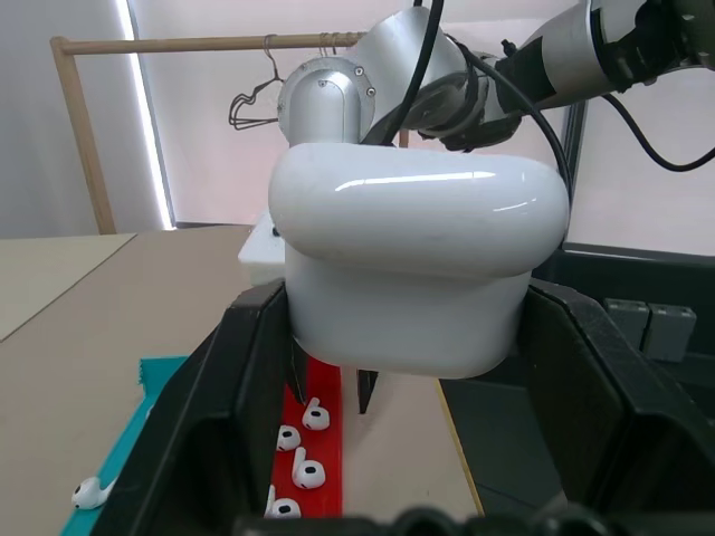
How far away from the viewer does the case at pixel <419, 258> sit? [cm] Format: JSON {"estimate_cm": 7.6}
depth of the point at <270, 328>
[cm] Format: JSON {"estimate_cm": 8.3}
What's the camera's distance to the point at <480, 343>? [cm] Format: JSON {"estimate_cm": 8.9}
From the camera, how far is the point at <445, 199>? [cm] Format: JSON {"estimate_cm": 7.2}
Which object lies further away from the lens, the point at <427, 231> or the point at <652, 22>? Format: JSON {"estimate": "point at <652, 22>"}
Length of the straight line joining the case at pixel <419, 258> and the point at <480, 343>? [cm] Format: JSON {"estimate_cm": 2.6}
